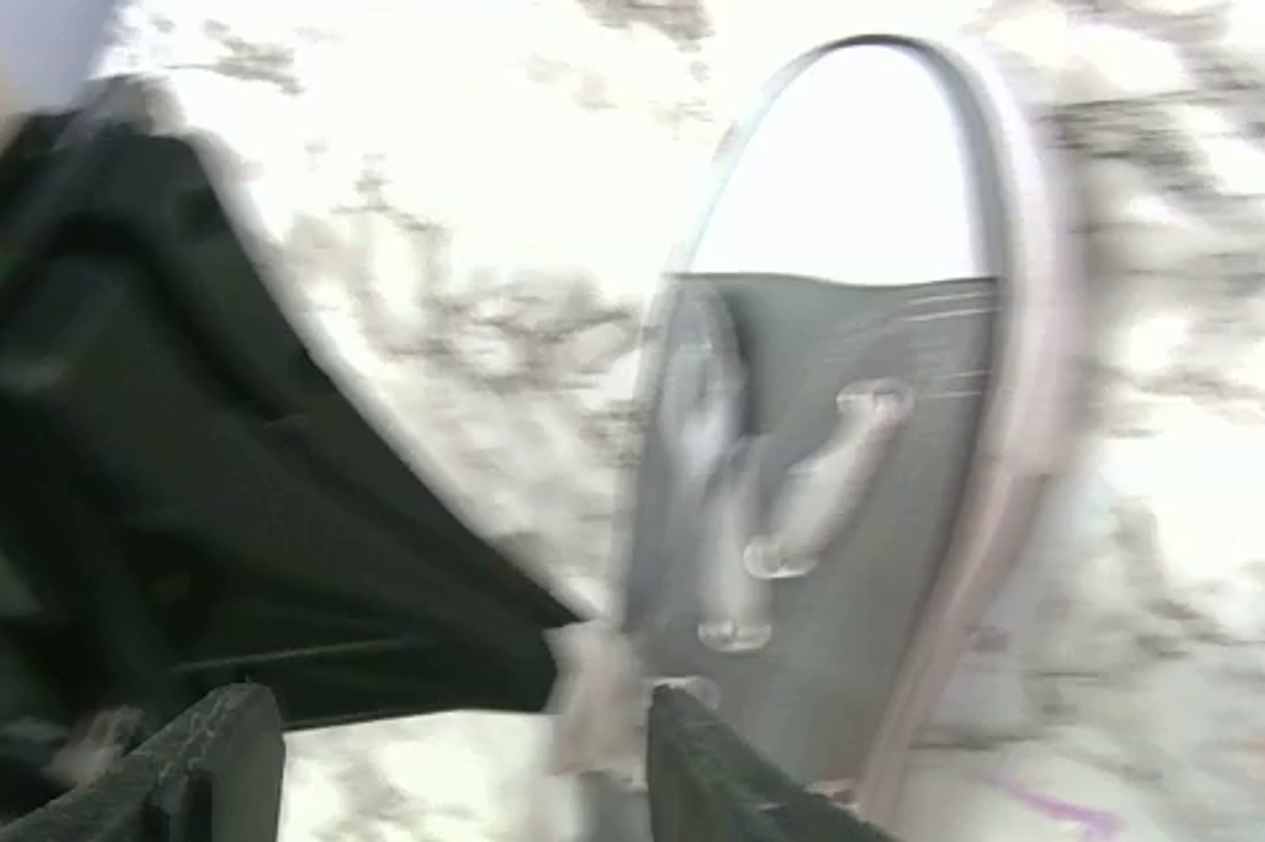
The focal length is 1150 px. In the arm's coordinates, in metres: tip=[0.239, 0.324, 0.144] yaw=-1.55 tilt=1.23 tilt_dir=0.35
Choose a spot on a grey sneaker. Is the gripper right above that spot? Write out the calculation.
Grey sneaker: pixel (864, 332)
Spot straight below the gripper: (902, 752)
Gap right in the image ≈ 0.021 m (measured parallel to the ground, though from here the point appears left of the landing spot)
Gap up in the image ≈ 0.074 m
Image right, in the arm's axes = (cos(yaw), sin(yaw)) = (cos(-1.55), sin(-1.55)) = (0.021, -1.000)
Image up, in the arm's axes = (-sin(yaw), cos(yaw)) = (1.000, 0.021)
Move = gap right × image right + gap up × image up = 0.021 × (0.021, -1.000) + 0.074 × (1.000, 0.021) = (0.074, -0.019) m
Goal = tip + move = (0.239, 0.324) + (0.074, -0.019) = (0.313, 0.305) m
Length of the move = √(0.074² + (-0.019)²) = 0.076 m
Lined up (within 0.02 m)? 0.076 ≥ 0.02, so no
